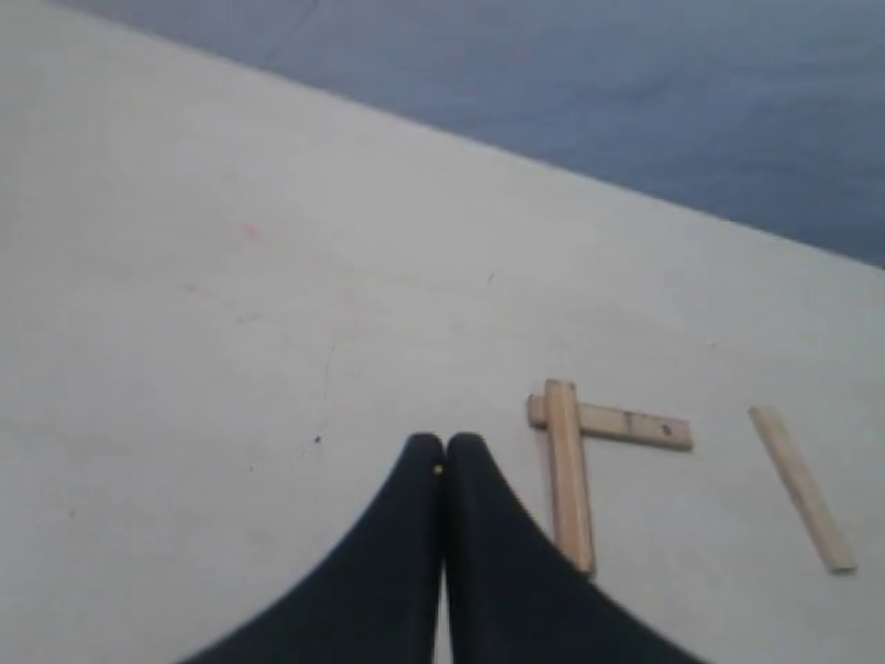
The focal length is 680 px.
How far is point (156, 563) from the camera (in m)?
0.289
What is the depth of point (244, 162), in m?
0.472
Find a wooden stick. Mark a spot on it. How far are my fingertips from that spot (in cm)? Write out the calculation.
Where the fingertips would meet: pixel (449, 482), depth ~ 12.0 cm
Wooden stick: pixel (804, 490), depth ~ 44.0 cm
Forward = object depth - fingertip depth = 44.0 - 12.0 = 32.0 cm
Right of the fingertips ~ 23.1 cm
Down from the fingertips ~ 8.9 cm
Total distance = sqrt(forward**2 + right**2 + down**2) = sqrt(32.0**2 + 23.1**2 + 8.9**2) = 40.5 cm
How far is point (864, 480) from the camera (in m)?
0.469
